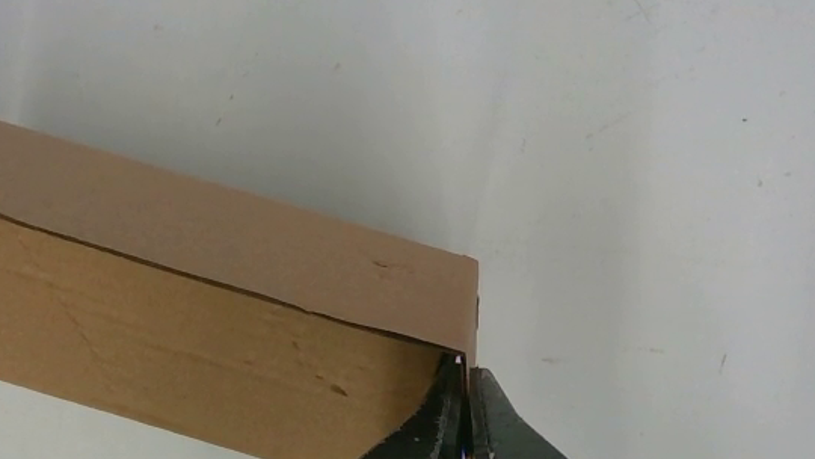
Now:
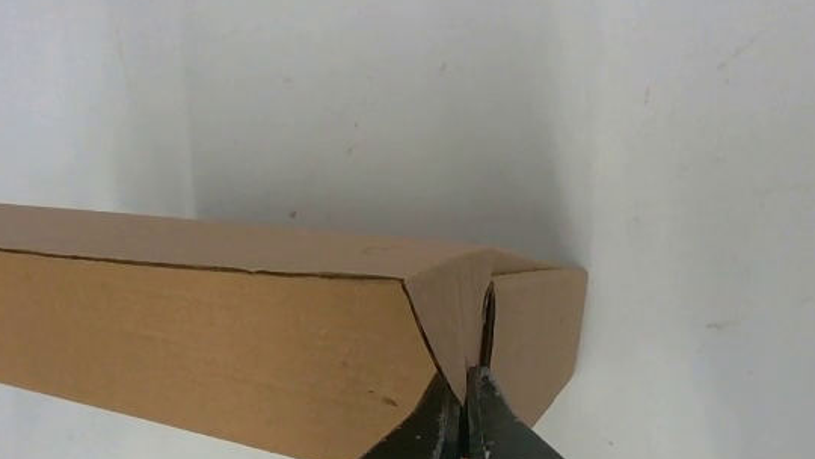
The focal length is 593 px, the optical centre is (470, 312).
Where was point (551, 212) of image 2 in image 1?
[422, 229]
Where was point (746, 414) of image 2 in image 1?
[563, 441]
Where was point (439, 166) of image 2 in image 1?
[319, 161]
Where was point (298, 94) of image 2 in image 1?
[174, 46]
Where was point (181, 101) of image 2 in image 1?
[16, 9]
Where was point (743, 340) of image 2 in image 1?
[571, 375]
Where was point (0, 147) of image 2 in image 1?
out of view
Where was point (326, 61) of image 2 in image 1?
[215, 22]
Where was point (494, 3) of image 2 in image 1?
[403, 22]
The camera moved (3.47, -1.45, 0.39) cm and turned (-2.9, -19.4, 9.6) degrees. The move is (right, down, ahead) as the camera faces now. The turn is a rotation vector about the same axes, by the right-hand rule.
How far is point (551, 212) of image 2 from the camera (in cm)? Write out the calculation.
In image 1: (422, 229)
Lens distortion: small
Without the rotation = (422, 229) rotated by (2.9, 19.4, -9.6) degrees = (609, 188)
Parallax in x = 609 - 551 = 58 px
Pixels from centre = 609 - 470 = 139 px
Depth = (focal length · move right - pixels from centre · move ahead) / parallax = (593 · 3.47 - 139 · 0.39) / 58 = (2057.71 - 54.21) / 58 = 2003.5 / 58 = 34.5 cm
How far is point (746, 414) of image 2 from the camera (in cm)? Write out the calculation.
In image 1: (563, 441)
Lens distortion: small
Without the rotation = (563, 441) rotated by (2.9, 19.4, -9.6) degrees = (808, 387)
Parallax in x = 808 - 746 = 62 px
Pixels from centre = 808 - 470 = 338 px
Depth = (focal length · move right - pixels from centre · move ahead) / parallax = (593 · 3.47 - 338 · 0.39) / 62 = (2057.71 - 131.82) / 62 = 1925.89 / 62 = 31.1 cm
